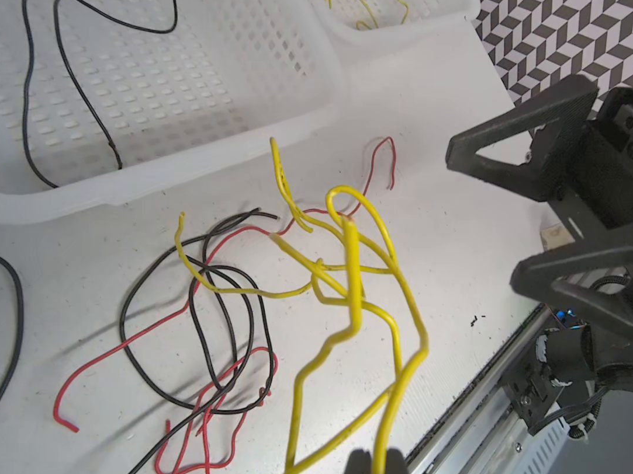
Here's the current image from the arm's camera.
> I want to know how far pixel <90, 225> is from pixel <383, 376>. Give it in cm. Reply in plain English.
Just about 28.8 centimeters.
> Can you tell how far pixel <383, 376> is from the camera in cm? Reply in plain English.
It's roughly 39.4 centimeters from the lens.
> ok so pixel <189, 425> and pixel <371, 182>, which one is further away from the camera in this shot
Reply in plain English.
Pixel <371, 182> lies farther out.
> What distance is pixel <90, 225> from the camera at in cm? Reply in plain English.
I'd estimate 32.7 centimeters.
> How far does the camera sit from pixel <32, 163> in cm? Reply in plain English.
32.0 centimeters or so.
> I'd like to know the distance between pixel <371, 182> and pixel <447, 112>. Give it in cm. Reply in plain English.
It comes to 21.7 centimeters.
